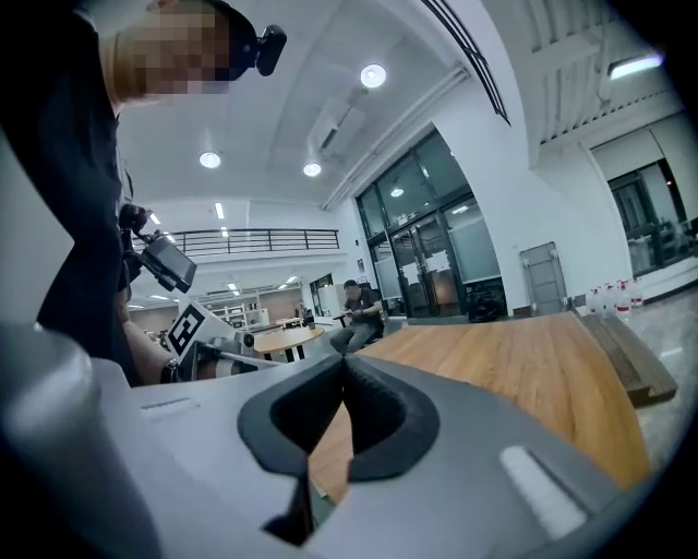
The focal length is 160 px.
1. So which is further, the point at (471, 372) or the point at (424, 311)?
The point at (424, 311)
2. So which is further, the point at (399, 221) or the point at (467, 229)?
The point at (399, 221)
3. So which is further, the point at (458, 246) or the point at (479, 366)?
The point at (458, 246)
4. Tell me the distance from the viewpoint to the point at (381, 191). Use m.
4.53 metres
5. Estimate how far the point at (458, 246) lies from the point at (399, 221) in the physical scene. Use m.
1.57 metres
